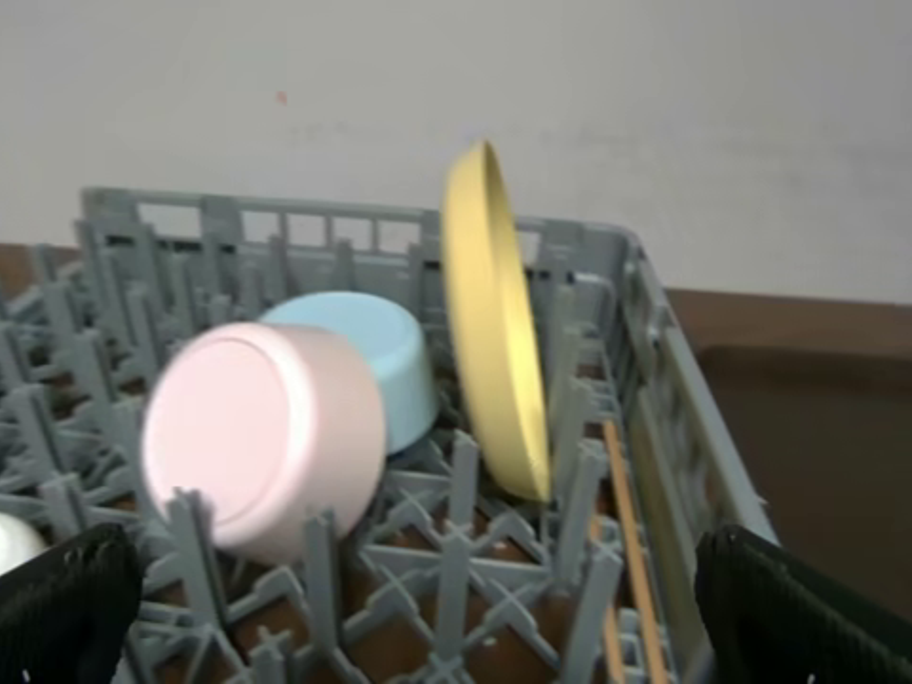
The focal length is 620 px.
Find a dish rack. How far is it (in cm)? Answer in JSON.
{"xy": [453, 540], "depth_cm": 23.2}
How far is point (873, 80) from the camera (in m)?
0.512
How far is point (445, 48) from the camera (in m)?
0.540
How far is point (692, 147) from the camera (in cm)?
55.6
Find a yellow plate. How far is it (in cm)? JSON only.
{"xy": [481, 263], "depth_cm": 24.0}
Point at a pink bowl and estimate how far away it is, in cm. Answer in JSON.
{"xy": [263, 430], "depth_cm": 26.2}
